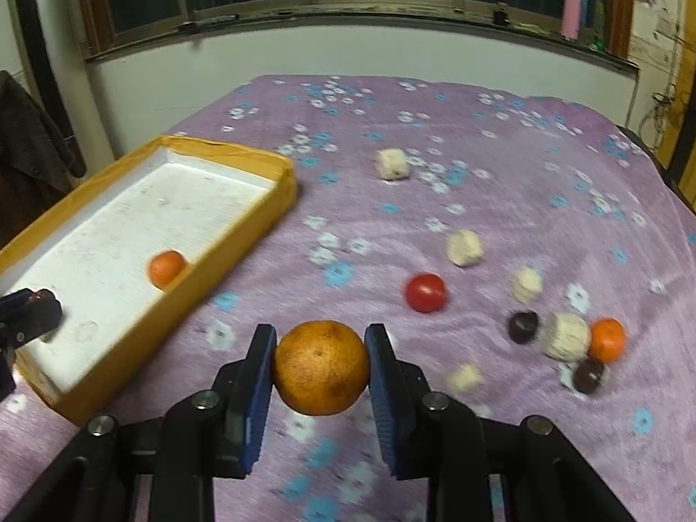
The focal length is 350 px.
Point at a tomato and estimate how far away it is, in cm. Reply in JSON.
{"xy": [424, 292], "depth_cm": 23.3}
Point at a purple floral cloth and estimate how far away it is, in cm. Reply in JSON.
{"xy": [557, 194], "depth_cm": 31.8}
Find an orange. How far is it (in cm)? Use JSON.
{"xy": [320, 371], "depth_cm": 9.5}
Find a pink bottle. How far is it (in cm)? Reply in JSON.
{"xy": [570, 27], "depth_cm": 81.5}
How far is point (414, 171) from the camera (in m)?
0.39
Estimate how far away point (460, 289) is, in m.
0.25
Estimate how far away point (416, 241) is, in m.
0.30
